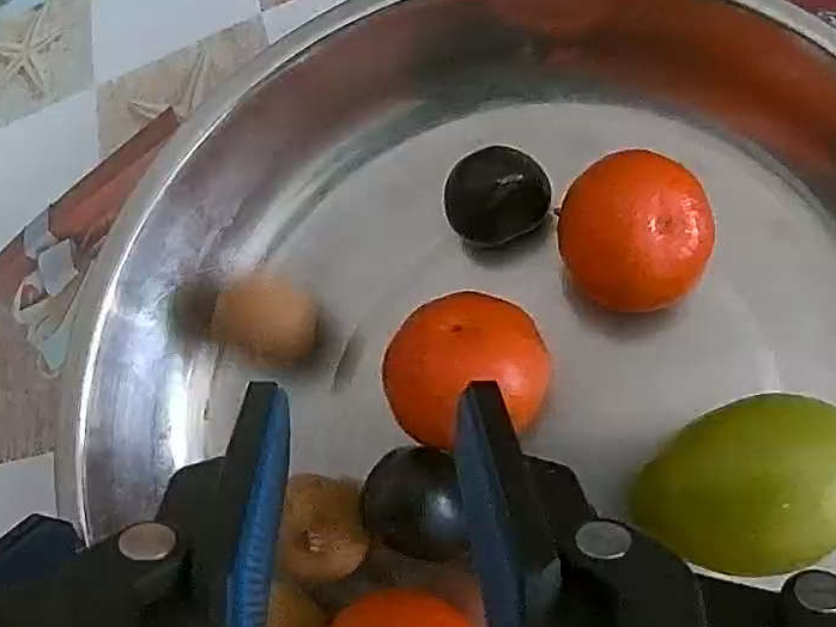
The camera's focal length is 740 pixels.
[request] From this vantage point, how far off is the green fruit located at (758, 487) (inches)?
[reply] Its depth is about 4.8 in.
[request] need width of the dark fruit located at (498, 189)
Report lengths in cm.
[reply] 2.6 cm, roughly.
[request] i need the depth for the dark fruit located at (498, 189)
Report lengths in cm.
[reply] I'd estimate 17.1 cm.
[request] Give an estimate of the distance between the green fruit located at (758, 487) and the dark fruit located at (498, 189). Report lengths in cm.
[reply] ~8.9 cm
